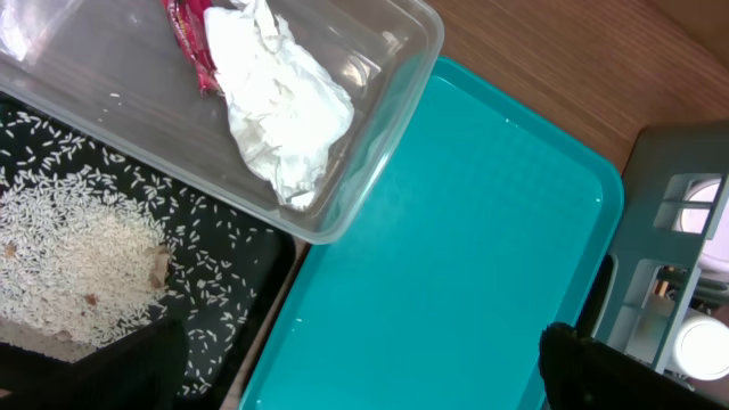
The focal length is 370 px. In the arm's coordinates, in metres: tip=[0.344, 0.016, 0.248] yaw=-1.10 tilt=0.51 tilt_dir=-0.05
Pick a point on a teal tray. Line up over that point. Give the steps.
Teal tray: pixel (426, 300)
Going straight down, the gripper lands at: (290, 236)
Offset right in the image ≈ 0.137 m
Offset up in the image ≈ -0.068 m
Image right, in the arm's axes = (cos(yaw), sin(yaw)) = (cos(-1.10), sin(-1.10)) = (0.454, -0.891)
Image up, in the arm's axes = (-sin(yaw), cos(yaw)) = (0.891, 0.454)
Move = offset right × image right + offset up × image up = 0.137 × (0.454, -0.891) + (-0.068) × (0.891, 0.454) = (0.002, -0.153) m
Goal = tip + move = (0.344, 0.016) + (0.002, -0.153) = (0.346, -0.137) m
Length of the move = √(0.002² + (-0.153)²) = 0.153 m
Already lined up (within 0.02 m)? 0.153 ≥ 0.02, so no
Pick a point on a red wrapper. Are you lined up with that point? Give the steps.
Red wrapper: pixel (190, 43)
Going straight down, the gripper lands at: (290, 236)
Offset right in the image ≈ -0.079 m
Offset up in the image ≈ 0.150 m
Image right, in the arm's axes = (cos(yaw), sin(yaw)) = (cos(-1.10), sin(-1.10)) = (0.454, -0.891)
Image up, in the arm's axes = (-sin(yaw), cos(yaw)) = (0.891, 0.454)
Move = offset right × image right + offset up × image up = -0.079 × (0.454, -0.891) + 0.150 × (0.891, 0.454) = (0.098, 0.138) m
Goal = tip + move = (0.344, 0.016) + (0.098, 0.138) = (0.442, 0.154) m
Length of the move = √(0.098² + 0.138²) = 0.169 m
Lined up (within 0.02 m)? 0.169 ≥ 0.02, so no
